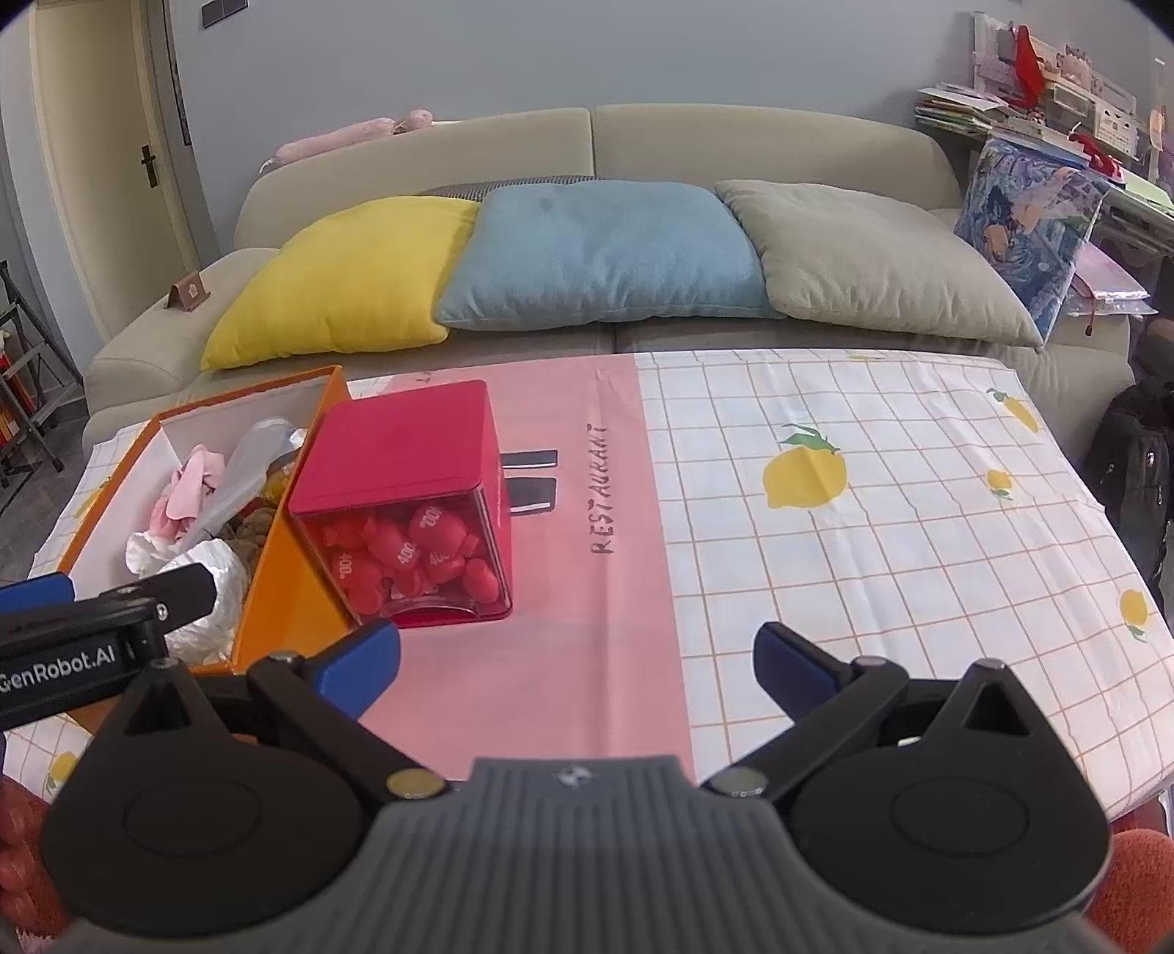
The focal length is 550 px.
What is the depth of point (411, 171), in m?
1.116
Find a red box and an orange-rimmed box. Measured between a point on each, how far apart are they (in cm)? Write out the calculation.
Red box: pixel (397, 498), depth: about 28.3 cm
Orange-rimmed box: pixel (291, 607), depth: about 27.5 cm
Difference across the image: about 8.9 cm
Depth difference = 28.3 - 27.5 = 0.8 cm
Total distance = sqrt(difference across the image^2 + depth difference^2) = sqrt(8.9^2 + 0.8^2) = 8.9 cm
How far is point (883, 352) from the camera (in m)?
0.581
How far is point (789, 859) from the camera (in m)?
0.042
